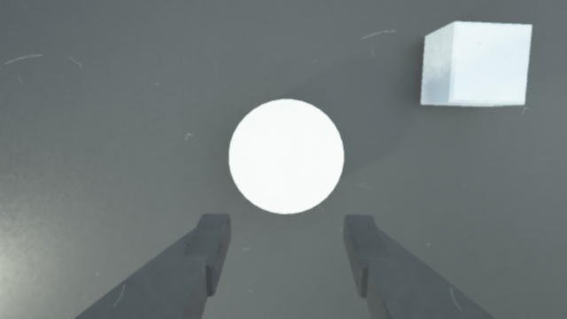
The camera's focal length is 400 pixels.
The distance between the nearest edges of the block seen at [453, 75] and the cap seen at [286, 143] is 2 inches.
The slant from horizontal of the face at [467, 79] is 0°.
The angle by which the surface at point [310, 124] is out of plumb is 90°.
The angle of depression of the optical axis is 83°.
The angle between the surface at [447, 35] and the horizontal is 90°.
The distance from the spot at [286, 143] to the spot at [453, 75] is 3 inches.
